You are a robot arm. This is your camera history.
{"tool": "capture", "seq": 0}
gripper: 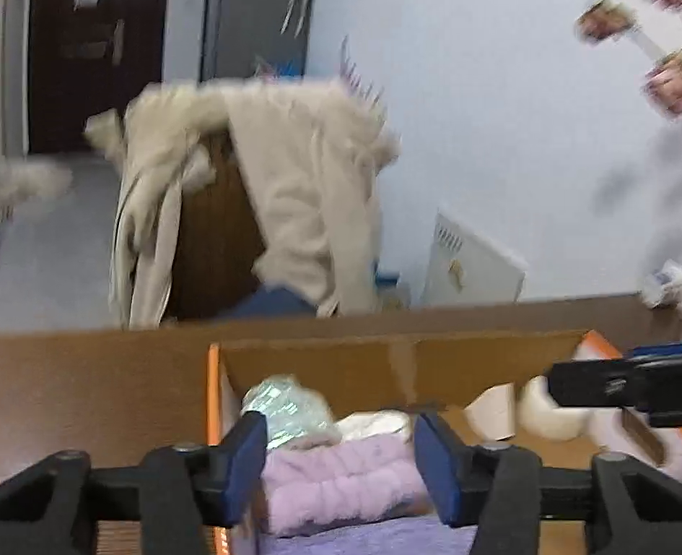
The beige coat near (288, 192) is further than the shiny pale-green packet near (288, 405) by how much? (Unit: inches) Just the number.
26.0
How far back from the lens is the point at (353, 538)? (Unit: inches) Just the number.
10.9
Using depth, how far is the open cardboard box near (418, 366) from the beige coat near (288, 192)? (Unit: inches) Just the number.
25.6
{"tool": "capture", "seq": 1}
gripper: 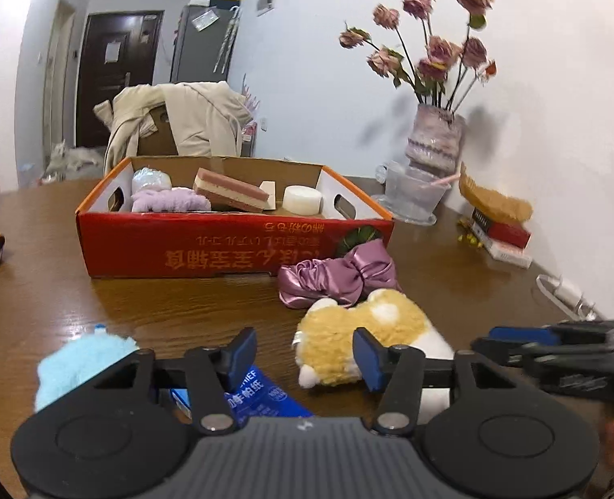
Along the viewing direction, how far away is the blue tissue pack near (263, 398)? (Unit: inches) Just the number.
6.1
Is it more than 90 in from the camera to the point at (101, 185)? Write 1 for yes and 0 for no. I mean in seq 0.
1
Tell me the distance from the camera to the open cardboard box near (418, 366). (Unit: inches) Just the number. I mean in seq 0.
16.6
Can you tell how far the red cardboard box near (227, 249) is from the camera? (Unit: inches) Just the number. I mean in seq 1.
10.7
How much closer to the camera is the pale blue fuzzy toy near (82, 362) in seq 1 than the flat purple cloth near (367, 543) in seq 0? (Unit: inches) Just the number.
5.5
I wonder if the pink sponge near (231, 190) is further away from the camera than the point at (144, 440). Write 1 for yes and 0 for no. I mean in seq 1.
1
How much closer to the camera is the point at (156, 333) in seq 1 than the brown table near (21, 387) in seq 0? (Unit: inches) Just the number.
7.4
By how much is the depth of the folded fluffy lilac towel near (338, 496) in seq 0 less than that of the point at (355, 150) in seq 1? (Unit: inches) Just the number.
30.3
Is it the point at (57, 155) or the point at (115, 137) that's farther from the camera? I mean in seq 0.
point at (57, 155)
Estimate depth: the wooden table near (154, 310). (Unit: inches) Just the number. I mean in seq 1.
9.1
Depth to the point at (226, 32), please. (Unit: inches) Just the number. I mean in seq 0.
101.7
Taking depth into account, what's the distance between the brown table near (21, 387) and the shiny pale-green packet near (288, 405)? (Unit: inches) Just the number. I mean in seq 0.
9.7
